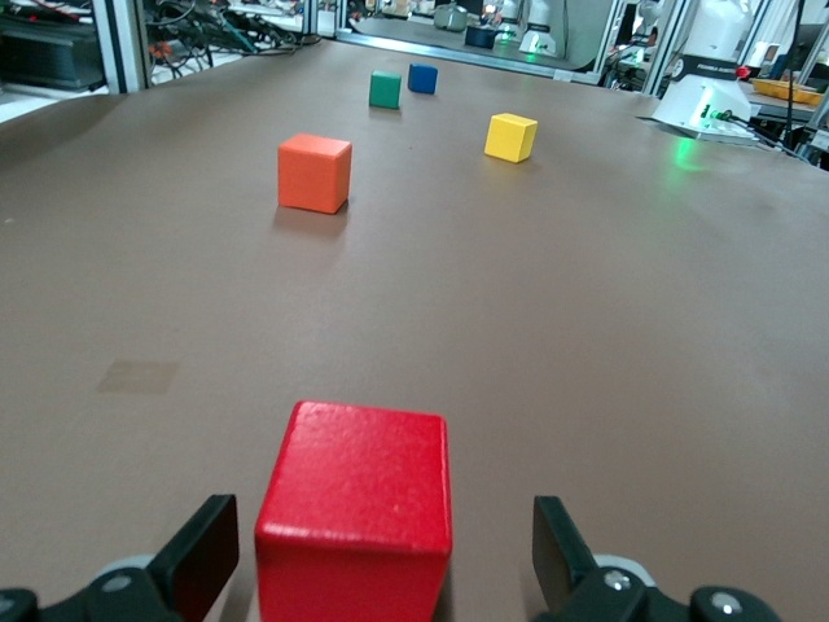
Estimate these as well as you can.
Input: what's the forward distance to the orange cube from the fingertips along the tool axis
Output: about 244 mm
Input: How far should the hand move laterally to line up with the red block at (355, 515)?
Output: left by 6 mm
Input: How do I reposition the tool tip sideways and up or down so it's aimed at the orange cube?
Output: left by 71 mm; up by 162 mm
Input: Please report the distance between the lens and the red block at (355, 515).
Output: about 131 mm
